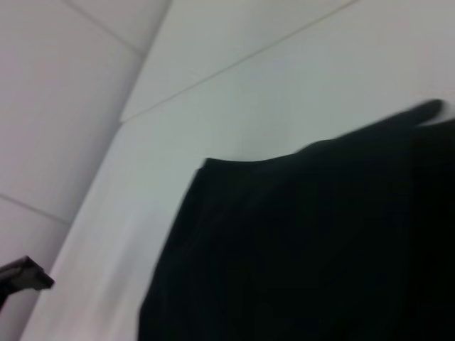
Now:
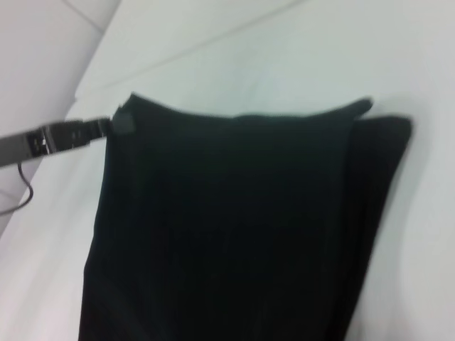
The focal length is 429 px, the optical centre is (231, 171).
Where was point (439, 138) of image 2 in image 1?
out of view
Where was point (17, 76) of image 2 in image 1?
[63, 106]
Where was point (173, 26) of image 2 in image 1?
[211, 43]
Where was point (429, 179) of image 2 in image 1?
out of view
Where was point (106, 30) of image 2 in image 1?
[144, 54]
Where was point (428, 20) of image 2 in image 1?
out of view
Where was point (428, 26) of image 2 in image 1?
out of view
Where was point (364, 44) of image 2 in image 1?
[423, 39]
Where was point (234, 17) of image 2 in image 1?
[275, 27]
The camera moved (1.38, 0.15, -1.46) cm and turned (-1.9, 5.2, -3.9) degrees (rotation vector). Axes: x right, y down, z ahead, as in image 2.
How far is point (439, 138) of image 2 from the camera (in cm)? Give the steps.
In image 1: out of view, so can't triangulate
Depth ≈ 25.8 cm
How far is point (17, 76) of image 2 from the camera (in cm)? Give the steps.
In image 1: (63, 106)
Lens distortion: small
Corrected for the turn = (63, 106) rotated by (1.9, -5.2, 3.9) degrees = (21, 75)
Parallax in x = 21 − 17 = 4 px, too small to triangulate
Depth ≈ 83.2 cm
